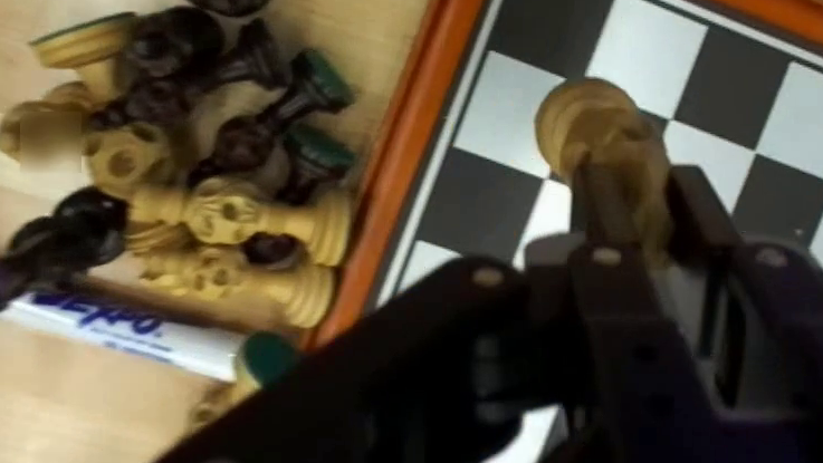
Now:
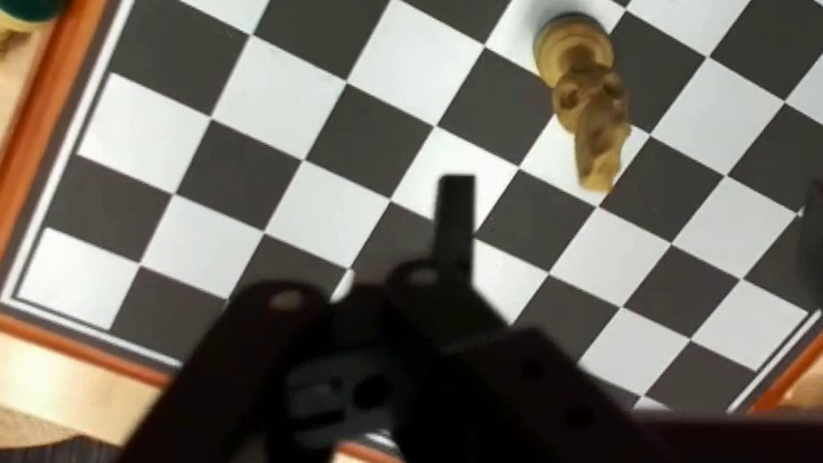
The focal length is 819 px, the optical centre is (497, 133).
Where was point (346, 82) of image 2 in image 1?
hidden
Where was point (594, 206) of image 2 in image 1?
out of view
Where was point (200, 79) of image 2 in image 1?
hidden
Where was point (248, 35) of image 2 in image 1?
hidden
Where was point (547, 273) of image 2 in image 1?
out of view
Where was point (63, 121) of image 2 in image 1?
out of view
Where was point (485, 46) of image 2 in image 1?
hidden
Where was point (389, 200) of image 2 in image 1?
out of view
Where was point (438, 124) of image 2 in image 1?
hidden
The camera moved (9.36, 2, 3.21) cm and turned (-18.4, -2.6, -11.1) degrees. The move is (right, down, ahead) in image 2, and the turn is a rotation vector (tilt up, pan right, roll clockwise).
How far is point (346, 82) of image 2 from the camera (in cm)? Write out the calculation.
Match in image 1: hidden, so can't triangulate
Estimated depth ≈ 32.1 cm
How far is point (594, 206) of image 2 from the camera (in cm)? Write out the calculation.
Match in image 1: out of view, so can't triangulate
Estimated depth ≈ 35.5 cm
